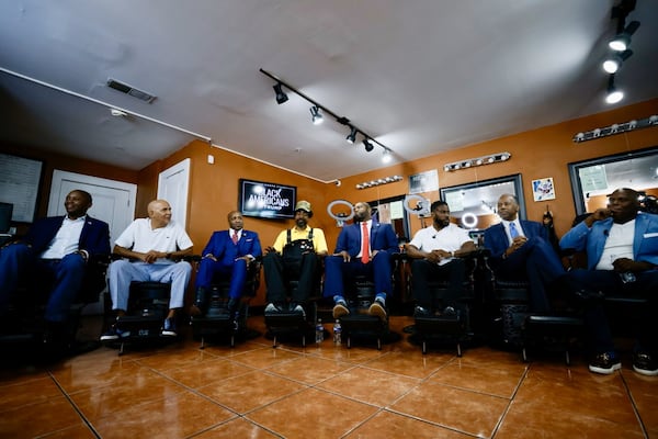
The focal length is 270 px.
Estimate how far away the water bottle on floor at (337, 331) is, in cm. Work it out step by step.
Edges: (337, 318), (337, 344)
Real size ~ 27.4 cm
Apparent size = 344 - 318 = 26 px
Depth = focal length * real size / apparent size = 270 * 27.4 / 26 = 284.5 cm
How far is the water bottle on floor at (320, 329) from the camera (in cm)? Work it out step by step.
Edges: (320, 318), (319, 343)
Real size ~ 28.0 cm
Apparent size = sqrt((320 - 319)**2 + (343 - 318)**2) = 25 px
Depth = focal length * real size / apparent size = 270 * 28.0 / 25 = 302.4 cm
